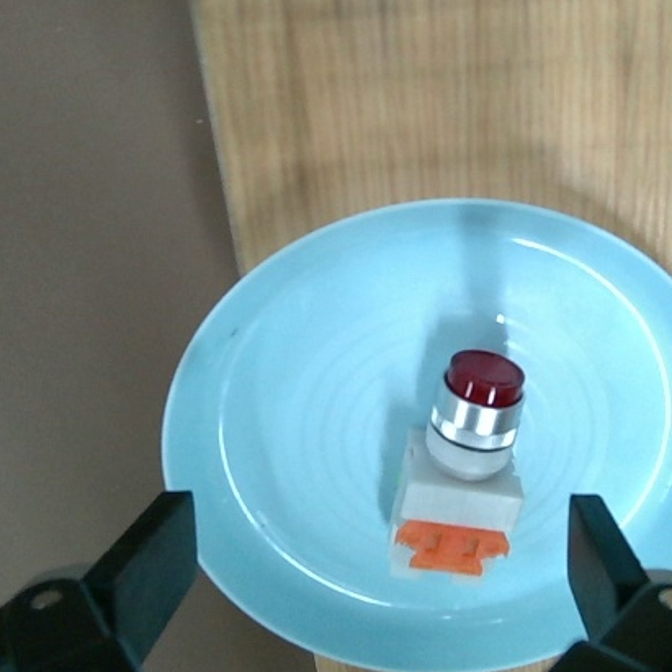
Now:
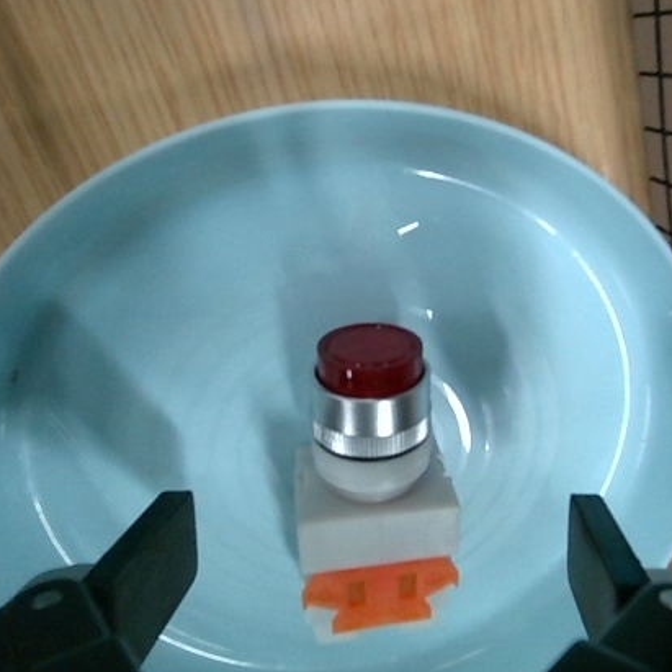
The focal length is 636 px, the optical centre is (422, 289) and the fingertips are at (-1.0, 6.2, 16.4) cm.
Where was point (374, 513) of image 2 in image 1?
[462, 487]
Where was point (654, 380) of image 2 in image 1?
out of view
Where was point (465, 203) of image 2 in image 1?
[577, 283]
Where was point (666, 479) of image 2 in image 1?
out of view
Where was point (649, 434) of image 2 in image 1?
out of view
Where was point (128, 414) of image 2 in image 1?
[298, 378]
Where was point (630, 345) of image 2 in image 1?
out of view
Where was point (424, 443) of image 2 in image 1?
[508, 447]
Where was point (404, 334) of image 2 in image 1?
[513, 366]
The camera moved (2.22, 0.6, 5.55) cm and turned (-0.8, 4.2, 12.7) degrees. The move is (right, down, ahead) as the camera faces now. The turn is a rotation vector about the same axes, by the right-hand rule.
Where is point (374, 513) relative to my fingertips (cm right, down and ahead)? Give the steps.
Same point in image 1: (462, 487)
Lens distortion: small
Corrected for the turn = (462, 487) rotated by (0.8, -4.2, -12.7) degrees = (457, 468)
Parallax in x = 457 - 374 = 83 px
Pixels from centre = 457 - 422 = 35 px
Depth = (focal length · move right - pixels from centre · move ahead) / parallax = (636 · 2.22 - 35 · 5.55) / 83 = (1411.92 - 194.25) / 83 = 1217.67 / 83 = 14.7 cm
Right of the camera = (x - centre x) · depth / focal length = (374 - 422) · 14.7 / 636 = -1.1 cm
Down from the camera = (y - centre y) · depth / focal length = (513 - 289) · 14.7 / 636 = 5.2 cm
From the fingertips = (right, down, depth) - fingertips = (-1.1, 5.2, 14.7) - (-1.0, 6.2, 16.4) = (-0.1, -1.0, -1.7) cm
Between the fingers? maybe
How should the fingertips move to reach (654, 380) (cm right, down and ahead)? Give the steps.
Same point in image 1: out of view, so can't triangulate
Depth by eye ≈ 16.8 cm
Right of the camera = (x - centre x) · depth / focal length = (654 - 422) · 16.8 / 636 = 6.1 cm
Down from the camera = (y - centre y) · depth / focal length = (380 - 289) · 16.8 / 636 = 2.4 cm
From the fingertips = (right, down, depth) - fingertips = (6.1, 2.4, 16.8) - (-1.0, 6.2, 16.4) = (7.1, -3.8, 0.4) cm
Between the fingers? no
